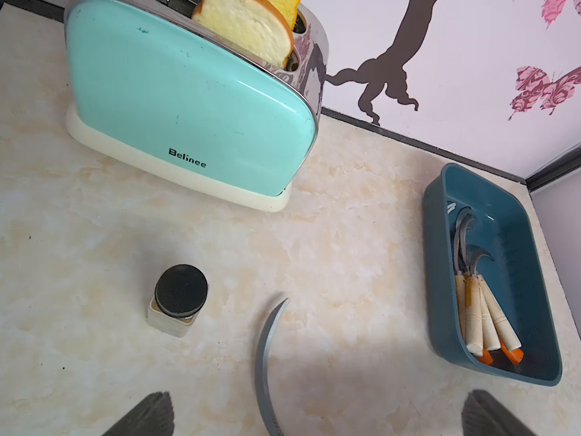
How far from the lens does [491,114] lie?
0.675 meters

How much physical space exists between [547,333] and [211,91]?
2.145ft

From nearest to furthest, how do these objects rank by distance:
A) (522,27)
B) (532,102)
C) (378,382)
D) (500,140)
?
(378,382) < (522,27) < (532,102) < (500,140)

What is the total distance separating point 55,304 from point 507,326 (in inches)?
25.10

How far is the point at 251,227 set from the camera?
445 millimetres

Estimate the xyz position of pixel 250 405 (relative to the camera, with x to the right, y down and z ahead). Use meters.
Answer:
(-0.043, 0.197, 0.353)

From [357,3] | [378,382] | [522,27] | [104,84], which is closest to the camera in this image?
[104,84]

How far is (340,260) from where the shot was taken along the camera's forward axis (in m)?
0.482

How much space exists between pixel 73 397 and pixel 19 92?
0.326 meters

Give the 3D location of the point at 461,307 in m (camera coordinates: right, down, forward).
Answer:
(0.284, 0.139, 0.500)

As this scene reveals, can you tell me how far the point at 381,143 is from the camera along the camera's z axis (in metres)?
0.630

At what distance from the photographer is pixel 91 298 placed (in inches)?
13.45

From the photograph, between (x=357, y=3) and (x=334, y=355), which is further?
(x=357, y=3)

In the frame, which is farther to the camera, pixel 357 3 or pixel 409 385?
pixel 357 3

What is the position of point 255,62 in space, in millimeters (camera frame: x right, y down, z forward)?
(-30, -130, 295)

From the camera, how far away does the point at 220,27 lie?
309mm

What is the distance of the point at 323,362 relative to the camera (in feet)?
1.328

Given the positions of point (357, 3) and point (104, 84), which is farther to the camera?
point (357, 3)

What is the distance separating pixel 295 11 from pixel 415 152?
0.415 metres

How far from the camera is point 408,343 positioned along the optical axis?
18.51 inches

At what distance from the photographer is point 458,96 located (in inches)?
24.91

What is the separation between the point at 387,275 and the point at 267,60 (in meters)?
0.348

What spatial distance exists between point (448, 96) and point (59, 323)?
2.312ft
